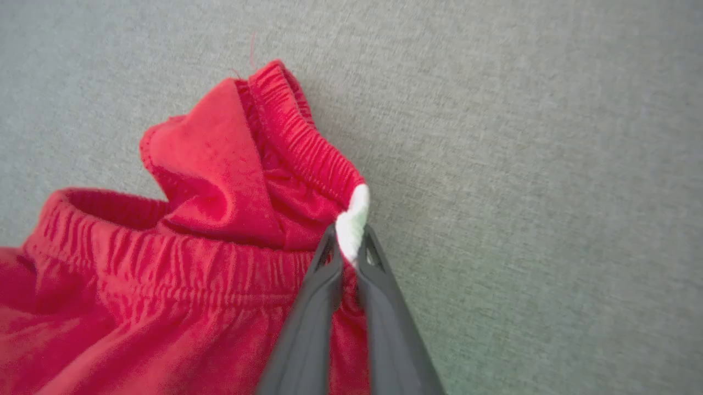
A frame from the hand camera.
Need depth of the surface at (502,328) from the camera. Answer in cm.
10.9 centimetres.

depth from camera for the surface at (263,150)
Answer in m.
0.123 metres.

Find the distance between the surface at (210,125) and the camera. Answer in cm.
10.6 centimetres.

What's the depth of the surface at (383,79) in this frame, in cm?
14.2 centimetres.

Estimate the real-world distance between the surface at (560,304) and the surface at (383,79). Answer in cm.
13.1 centimetres.

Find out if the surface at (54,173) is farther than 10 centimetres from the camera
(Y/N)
Y.

